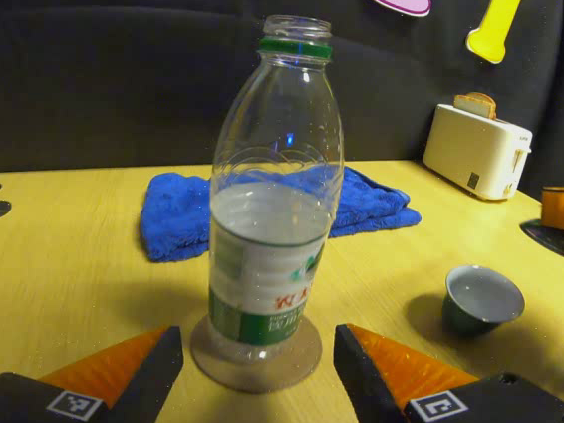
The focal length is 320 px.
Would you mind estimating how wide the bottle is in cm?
approximately 6.0 cm
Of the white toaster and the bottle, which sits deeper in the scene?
the white toaster
